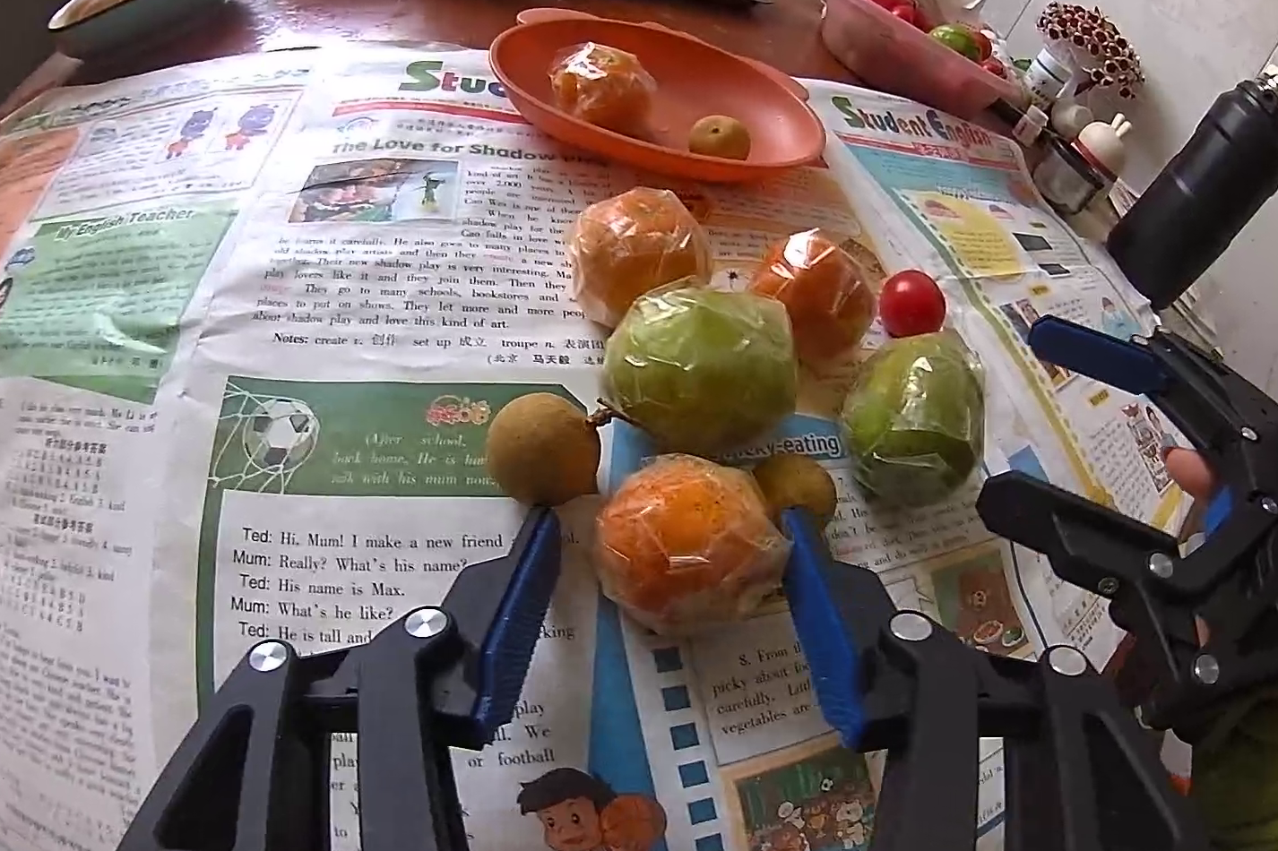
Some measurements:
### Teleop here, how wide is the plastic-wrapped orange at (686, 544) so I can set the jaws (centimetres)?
The plastic-wrapped orange at (686, 544): about 3.8 cm.

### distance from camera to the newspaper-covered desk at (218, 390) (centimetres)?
Somewhere near 11.5 cm.

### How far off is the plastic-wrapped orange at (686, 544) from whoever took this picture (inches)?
Roughly 4.0 in from the viewpoint.

